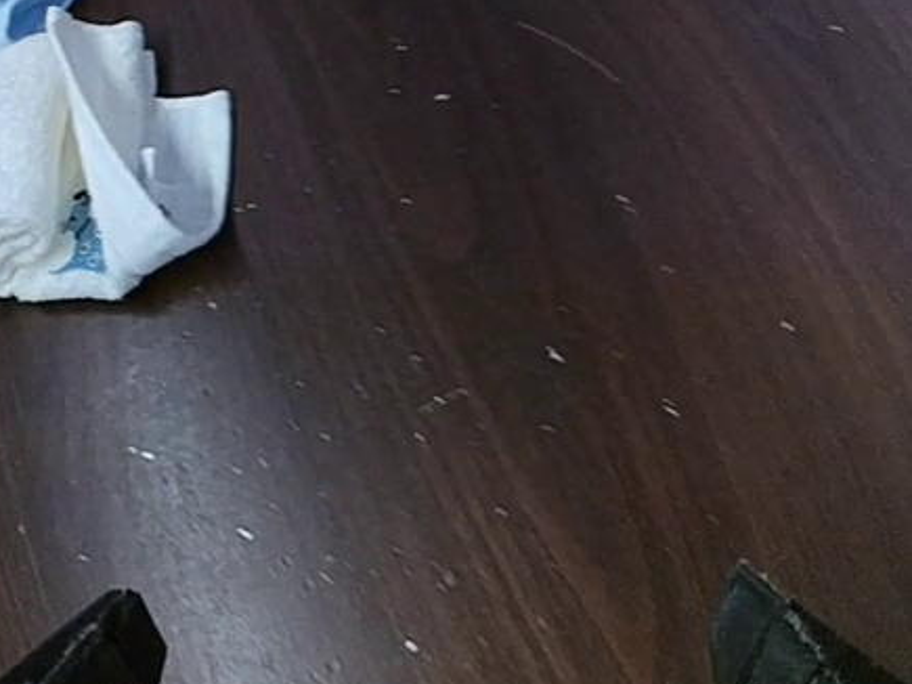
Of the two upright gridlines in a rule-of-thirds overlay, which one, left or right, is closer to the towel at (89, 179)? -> Left
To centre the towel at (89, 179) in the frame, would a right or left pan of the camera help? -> Left
